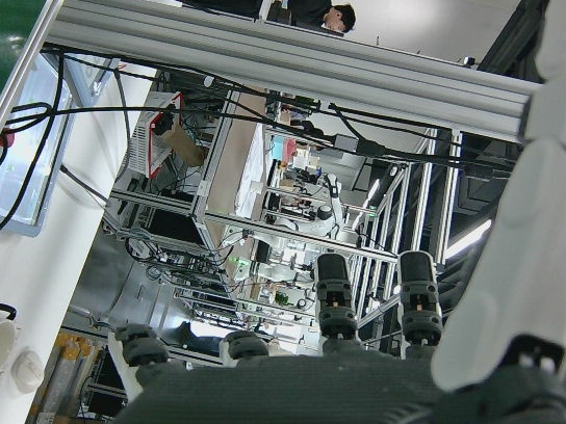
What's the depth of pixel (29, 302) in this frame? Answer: 93.6 cm
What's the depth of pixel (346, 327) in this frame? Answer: 21.7 cm
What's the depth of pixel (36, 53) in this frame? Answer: 36.5 cm
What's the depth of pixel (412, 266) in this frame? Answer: 22.9 cm
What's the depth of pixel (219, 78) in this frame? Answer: 52.9 cm
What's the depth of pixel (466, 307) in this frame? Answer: 9.0 cm
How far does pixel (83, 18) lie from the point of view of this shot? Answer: 52.7 cm
